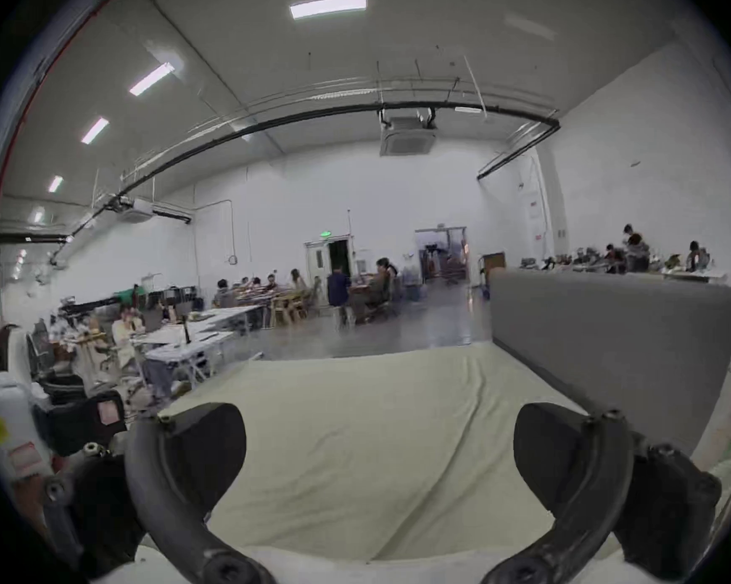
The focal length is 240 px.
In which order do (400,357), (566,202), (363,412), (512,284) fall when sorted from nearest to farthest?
1. (363,412)
2. (512,284)
3. (400,357)
4. (566,202)

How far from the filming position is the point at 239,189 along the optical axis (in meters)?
7.012

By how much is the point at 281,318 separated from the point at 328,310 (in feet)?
5.048

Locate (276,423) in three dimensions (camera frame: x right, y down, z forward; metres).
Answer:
(-0.388, 0.565, 0.890)

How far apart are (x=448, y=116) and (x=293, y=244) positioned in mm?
5934

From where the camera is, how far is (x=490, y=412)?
773mm

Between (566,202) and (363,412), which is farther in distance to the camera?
(566,202)

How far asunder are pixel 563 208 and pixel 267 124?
7.982 meters

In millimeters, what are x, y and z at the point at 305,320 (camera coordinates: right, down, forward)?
(-1446, 680, 5651)

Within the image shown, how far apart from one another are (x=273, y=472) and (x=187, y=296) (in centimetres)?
879.1

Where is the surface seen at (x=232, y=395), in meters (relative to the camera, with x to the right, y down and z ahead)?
(-0.759, 0.584, 1.143)

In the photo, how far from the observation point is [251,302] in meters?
5.012

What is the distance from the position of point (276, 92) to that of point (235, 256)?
17.525 feet

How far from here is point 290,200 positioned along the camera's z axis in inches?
275.03

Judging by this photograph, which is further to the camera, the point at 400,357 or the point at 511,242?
the point at 511,242

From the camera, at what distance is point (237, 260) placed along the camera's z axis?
7.265 m

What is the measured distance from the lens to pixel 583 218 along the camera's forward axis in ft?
15.243

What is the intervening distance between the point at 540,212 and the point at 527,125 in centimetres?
276.0

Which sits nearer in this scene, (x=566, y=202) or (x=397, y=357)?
(x=397, y=357)

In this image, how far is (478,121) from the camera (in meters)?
5.254

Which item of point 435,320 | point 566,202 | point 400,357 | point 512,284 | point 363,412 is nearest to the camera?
point 363,412

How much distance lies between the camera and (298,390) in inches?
47.20

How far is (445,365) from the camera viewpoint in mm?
1280
